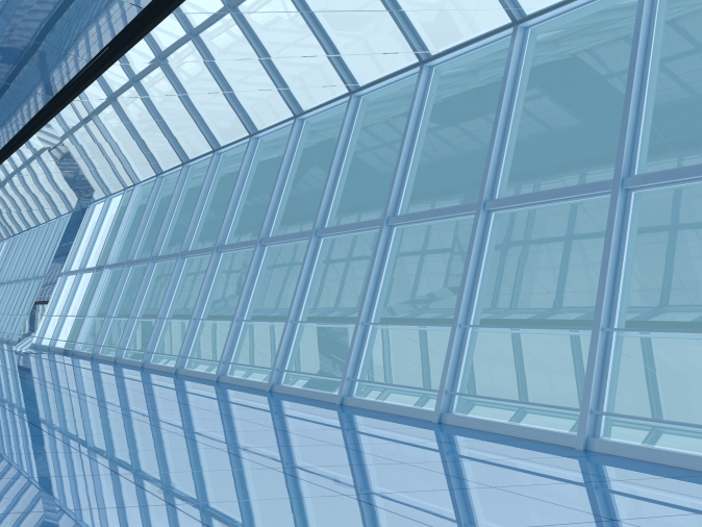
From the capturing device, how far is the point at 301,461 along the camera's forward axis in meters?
6.51

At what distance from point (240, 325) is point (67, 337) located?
34.6 feet

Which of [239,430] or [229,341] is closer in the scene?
[239,430]

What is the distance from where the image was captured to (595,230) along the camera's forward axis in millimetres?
51273

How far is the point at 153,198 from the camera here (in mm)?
22578

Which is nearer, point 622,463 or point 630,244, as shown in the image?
point 622,463

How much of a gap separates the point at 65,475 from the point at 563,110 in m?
49.0

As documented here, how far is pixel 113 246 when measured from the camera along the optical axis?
2403 centimetres

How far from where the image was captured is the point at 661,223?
176 ft

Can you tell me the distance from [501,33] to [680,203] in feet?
153

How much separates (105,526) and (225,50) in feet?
20.6

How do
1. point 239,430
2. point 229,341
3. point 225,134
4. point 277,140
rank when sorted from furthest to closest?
point 277,140 → point 225,134 → point 229,341 → point 239,430

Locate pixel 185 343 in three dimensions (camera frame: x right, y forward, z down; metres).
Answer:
(-3.00, 16.66, 1.39)

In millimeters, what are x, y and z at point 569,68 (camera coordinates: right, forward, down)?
(12952, 52089, -11412)

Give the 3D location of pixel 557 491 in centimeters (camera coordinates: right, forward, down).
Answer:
(120, 582, 128)

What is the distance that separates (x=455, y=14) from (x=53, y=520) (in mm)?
6917

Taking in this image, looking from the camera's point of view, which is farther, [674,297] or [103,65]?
[674,297]

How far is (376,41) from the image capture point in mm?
10304

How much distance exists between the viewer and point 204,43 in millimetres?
9021

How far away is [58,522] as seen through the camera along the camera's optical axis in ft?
14.1

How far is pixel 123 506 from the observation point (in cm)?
473

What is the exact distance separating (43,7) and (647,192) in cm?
4981

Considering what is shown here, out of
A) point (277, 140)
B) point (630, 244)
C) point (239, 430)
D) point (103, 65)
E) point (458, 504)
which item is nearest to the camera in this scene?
point (458, 504)
